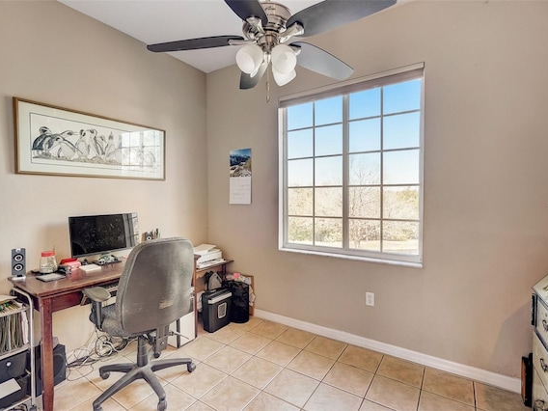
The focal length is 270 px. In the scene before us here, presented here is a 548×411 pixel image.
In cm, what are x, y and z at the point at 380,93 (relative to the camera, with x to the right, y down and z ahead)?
(90, -95, 230)

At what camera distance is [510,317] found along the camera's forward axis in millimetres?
1810

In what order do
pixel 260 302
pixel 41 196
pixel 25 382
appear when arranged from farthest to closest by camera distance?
pixel 260 302 > pixel 41 196 > pixel 25 382

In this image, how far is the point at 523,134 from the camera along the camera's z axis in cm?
174

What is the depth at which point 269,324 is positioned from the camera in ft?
9.17

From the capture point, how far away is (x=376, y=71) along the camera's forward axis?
2.22 metres

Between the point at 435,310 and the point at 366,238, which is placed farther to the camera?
the point at 366,238

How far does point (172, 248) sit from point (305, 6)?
6.63 ft

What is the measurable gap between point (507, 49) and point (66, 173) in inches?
127

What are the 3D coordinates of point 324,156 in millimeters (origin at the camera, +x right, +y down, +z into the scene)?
(480, -462, 2598)

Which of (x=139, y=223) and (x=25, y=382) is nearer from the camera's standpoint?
(x=25, y=382)

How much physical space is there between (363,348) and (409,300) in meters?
0.59

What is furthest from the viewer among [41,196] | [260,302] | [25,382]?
[260,302]

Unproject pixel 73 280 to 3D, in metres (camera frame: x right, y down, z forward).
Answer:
(-1.33, 0.50, 1.80)

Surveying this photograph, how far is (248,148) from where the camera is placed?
2970mm

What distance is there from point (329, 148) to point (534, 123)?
4.60ft

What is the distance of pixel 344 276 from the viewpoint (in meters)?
2.42

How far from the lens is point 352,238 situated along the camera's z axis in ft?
8.12

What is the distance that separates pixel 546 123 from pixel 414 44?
1014mm

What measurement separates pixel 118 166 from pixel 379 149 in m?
2.30

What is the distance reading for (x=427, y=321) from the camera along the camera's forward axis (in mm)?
2071

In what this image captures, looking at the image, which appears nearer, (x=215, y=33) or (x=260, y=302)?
(x=215, y=33)

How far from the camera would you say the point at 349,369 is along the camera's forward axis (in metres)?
2.06
